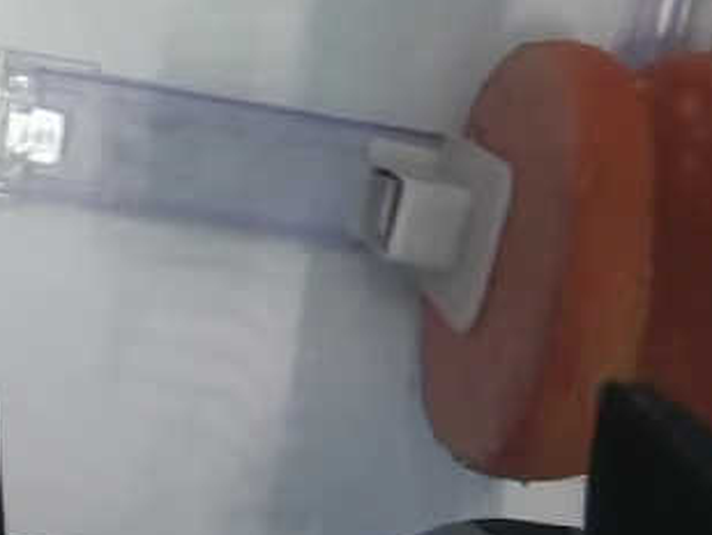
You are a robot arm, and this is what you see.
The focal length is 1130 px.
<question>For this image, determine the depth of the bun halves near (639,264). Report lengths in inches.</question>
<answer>I'd say 8.0 inches.</answer>
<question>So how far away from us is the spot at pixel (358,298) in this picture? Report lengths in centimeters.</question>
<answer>Its depth is about 30.2 centimeters.</answer>
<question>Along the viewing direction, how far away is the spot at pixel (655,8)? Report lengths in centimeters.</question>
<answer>Its depth is about 29.1 centimeters.</answer>
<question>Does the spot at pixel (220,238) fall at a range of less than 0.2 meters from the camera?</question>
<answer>No</answer>
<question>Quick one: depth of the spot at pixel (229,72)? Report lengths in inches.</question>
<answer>11.0 inches or so.</answer>
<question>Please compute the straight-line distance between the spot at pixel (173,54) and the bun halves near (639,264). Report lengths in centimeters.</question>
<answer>~13.0 centimeters</answer>
